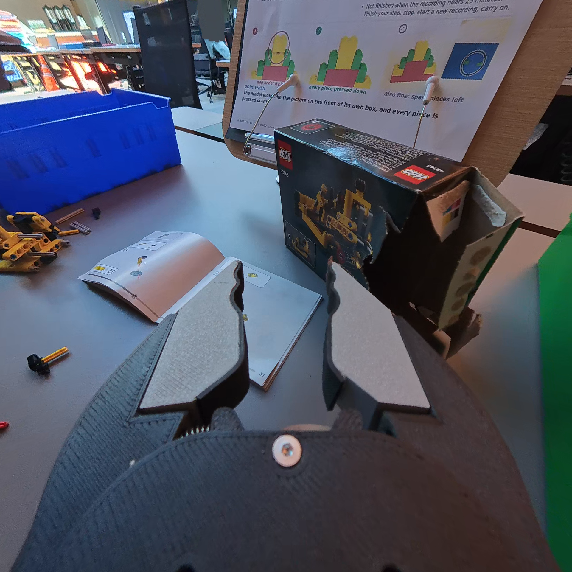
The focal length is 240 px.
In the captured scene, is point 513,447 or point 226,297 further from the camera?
point 513,447

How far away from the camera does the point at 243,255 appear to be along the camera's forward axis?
0.278 metres

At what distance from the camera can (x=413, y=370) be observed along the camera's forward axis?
0.072 m

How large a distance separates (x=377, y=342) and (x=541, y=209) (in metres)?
0.422

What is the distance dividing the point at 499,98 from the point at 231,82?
30.1 cm

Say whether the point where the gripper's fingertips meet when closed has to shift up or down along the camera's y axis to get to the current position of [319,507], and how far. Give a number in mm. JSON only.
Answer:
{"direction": "down", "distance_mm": 53}

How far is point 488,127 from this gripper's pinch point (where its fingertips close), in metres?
0.212

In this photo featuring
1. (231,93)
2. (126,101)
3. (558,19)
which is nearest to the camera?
(558,19)

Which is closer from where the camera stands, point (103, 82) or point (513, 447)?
point (513, 447)

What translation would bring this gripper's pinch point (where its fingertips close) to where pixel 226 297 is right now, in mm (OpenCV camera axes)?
(-25, 19, -51)

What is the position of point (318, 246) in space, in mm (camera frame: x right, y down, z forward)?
(30, -37, 222)

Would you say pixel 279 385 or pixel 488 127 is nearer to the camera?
pixel 279 385

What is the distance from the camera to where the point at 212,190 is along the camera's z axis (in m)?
0.394

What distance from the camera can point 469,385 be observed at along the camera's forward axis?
0.565 feet

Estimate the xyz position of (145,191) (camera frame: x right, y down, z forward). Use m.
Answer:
(-0.234, -0.157, 0.398)

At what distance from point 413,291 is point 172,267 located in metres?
0.217

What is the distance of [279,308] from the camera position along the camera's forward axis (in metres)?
0.221

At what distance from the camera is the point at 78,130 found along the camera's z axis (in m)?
0.333

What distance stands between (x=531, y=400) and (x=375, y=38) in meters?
0.330

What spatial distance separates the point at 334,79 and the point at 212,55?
520.9 cm

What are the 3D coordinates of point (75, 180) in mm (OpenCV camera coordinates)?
(-317, -158, 362)

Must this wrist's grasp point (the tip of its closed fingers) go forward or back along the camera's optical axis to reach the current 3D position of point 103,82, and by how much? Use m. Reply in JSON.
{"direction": "forward", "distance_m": 3.415}

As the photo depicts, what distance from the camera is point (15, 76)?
12.862 feet

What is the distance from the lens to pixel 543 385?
16.9 centimetres

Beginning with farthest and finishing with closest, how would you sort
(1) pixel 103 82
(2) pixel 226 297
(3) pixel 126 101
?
(1) pixel 103 82 > (3) pixel 126 101 > (2) pixel 226 297

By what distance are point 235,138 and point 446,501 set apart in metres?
0.389

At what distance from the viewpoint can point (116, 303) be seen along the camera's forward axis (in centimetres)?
23.4
